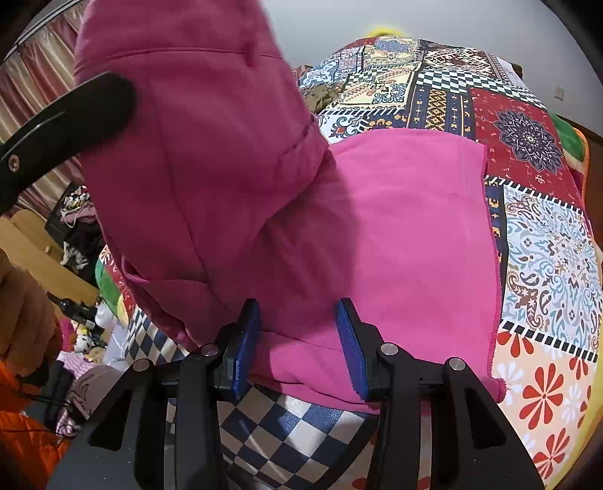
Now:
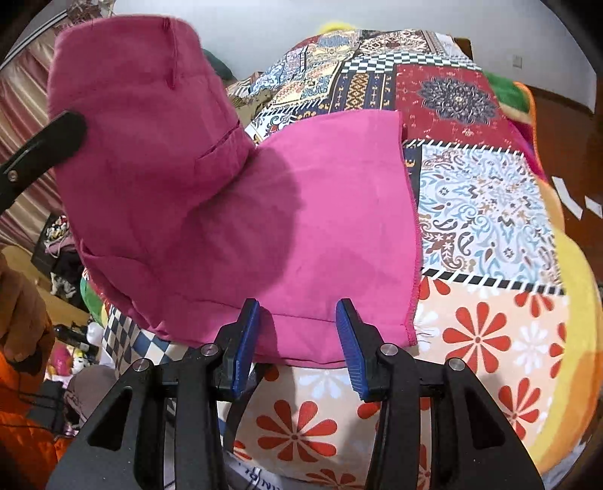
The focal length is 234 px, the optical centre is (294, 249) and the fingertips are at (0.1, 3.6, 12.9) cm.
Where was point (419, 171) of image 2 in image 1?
[504, 215]
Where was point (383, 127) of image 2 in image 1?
[469, 158]
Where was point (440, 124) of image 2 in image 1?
[516, 164]
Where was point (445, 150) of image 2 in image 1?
[523, 195]
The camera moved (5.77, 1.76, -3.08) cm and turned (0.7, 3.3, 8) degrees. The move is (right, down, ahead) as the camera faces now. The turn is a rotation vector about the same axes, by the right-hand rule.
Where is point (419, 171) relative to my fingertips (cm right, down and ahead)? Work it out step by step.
Same point in image 1: (504, 215)
Lens distortion: too large to triangulate
Estimated depth ≈ 18.3 cm
Right of the camera ≈ 11.4 cm
Down from the camera ≈ -7.1 cm
Offset = (right, down, depth) - fingertips = (11.4, -7.1, 18.3) - (0.1, 3.6, 12.9) = (11.3, -10.7, 5.4) cm
If I closed now, would that point be between the fingertips? no
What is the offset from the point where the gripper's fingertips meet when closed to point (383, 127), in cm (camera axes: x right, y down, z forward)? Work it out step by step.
Same point in image 1: (469, 158)
Lens distortion: too large to triangulate
Estimated depth ≈ 19.9 cm
Right of the camera ≈ 8.9 cm
Down from the camera ≈ -12.3 cm
Offset = (right, down, depth) - fingertips = (8.9, -12.3, 19.9) - (0.1, 3.6, 12.9) = (8.8, -15.9, 7.0) cm
If I closed now, would that point be between the fingertips? no
